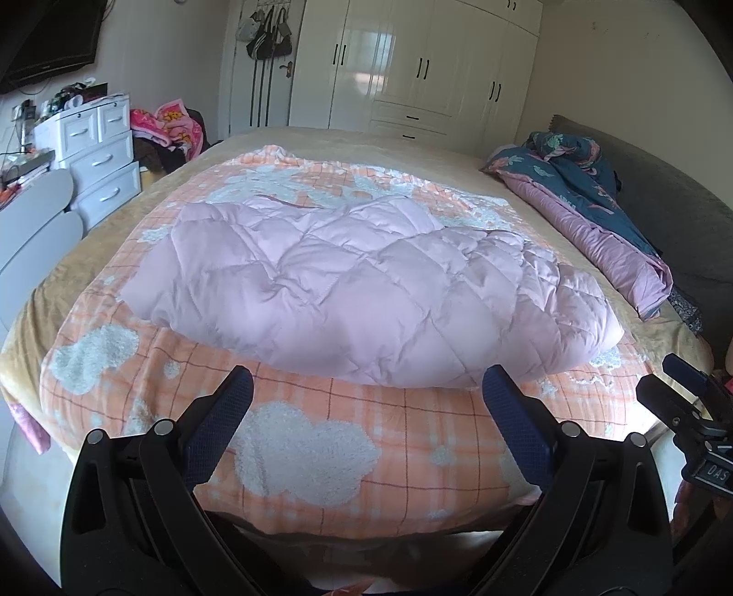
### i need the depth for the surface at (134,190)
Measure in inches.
44 inches.

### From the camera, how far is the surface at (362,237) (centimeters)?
28 centimeters.

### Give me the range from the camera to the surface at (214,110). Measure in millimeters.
2458 millimeters.

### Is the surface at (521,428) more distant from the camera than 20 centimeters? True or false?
False.

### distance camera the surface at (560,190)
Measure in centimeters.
93 centimeters.

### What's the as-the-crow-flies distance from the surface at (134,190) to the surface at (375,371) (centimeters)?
173 centimeters.

